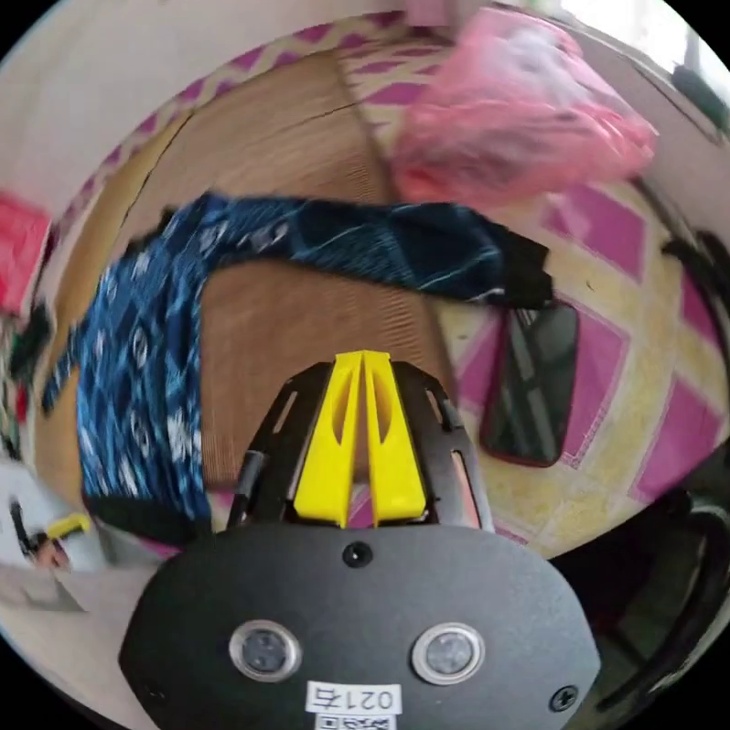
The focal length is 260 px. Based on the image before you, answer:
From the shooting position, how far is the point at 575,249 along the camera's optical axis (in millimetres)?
244

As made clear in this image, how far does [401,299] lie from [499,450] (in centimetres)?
18.4

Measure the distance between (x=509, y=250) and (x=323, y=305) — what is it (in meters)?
0.220

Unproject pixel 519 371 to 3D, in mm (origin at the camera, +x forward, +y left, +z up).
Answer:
(233, -155, -8)

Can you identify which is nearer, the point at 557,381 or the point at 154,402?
the point at 557,381

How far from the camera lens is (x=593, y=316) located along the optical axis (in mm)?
227

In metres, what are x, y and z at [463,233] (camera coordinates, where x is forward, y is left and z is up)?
(0.245, -0.106, 0.141)

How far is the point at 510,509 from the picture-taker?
0.211 meters

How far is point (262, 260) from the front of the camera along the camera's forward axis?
323 mm

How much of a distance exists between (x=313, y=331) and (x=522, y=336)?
22.8 cm

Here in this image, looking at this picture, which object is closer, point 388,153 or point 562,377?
point 562,377

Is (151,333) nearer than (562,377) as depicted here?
No

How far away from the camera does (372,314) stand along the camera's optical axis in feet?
0.895

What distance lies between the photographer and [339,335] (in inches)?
10.88

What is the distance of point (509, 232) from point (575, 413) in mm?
215

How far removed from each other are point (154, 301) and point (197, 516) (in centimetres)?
34.8

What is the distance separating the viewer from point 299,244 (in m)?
0.306

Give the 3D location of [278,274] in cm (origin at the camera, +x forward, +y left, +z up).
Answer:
(31.1, 11.2, 11.6)

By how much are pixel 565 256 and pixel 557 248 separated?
0.048 feet

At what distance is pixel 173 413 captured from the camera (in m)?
0.303

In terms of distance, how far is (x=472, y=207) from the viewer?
0.897ft
